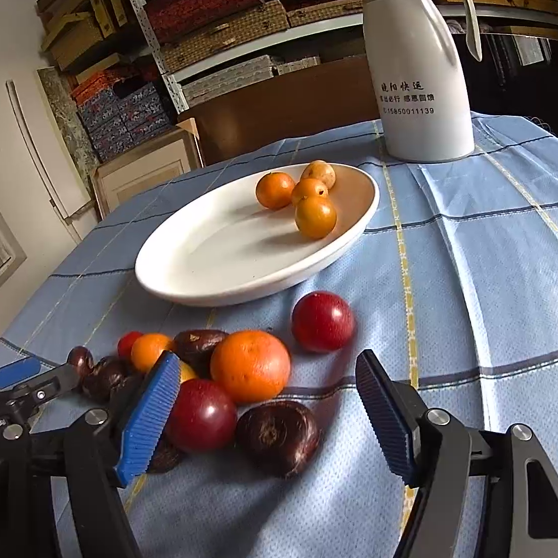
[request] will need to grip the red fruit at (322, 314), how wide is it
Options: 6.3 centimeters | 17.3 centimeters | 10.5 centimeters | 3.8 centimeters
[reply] 3.8 centimeters
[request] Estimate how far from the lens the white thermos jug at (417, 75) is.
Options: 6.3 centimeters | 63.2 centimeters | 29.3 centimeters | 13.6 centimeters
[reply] 29.3 centimeters
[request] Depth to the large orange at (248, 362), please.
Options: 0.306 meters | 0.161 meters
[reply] 0.161 meters
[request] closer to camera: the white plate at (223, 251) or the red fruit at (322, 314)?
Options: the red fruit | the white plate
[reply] the red fruit
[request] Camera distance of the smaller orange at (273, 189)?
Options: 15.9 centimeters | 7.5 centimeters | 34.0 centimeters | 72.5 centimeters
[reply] 34.0 centimeters
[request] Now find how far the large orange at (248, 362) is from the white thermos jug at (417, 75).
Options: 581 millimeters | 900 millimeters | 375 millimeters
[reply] 375 millimeters
